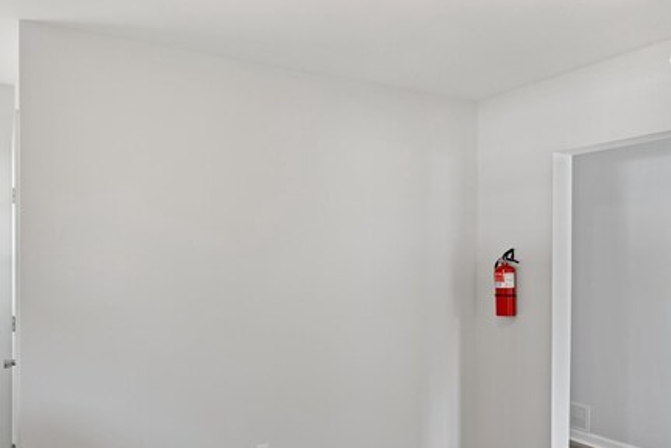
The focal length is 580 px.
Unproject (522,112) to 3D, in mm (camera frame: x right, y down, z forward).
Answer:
(1180, -702, 3879)

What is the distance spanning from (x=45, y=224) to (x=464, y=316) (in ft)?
8.98

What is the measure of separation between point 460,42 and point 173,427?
2.48 meters

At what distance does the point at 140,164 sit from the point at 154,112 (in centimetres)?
28

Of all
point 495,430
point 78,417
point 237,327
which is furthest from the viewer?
point 495,430

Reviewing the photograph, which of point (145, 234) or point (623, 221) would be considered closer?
point (145, 234)

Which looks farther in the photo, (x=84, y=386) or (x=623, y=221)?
(x=623, y=221)

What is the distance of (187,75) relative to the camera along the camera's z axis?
10.1 feet

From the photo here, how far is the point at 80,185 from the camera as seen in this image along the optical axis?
2749 mm

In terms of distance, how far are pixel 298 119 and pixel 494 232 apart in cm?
156

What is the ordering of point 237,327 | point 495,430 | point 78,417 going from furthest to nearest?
point 495,430, point 237,327, point 78,417

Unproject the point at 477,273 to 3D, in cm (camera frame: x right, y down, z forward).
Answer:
(98, 35, 413)

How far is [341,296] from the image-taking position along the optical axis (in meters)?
3.55

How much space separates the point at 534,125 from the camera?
3.79 m

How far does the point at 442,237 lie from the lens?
157 inches

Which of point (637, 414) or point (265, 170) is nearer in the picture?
point (265, 170)

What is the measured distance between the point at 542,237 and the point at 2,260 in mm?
3361

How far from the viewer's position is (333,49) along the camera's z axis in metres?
3.13

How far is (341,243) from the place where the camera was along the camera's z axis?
11.7ft

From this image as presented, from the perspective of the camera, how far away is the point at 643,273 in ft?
14.2

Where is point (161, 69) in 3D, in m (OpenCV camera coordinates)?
(-0.91, -0.80, 3.00)

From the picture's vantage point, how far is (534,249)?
372cm

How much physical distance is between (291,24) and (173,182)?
0.99 metres
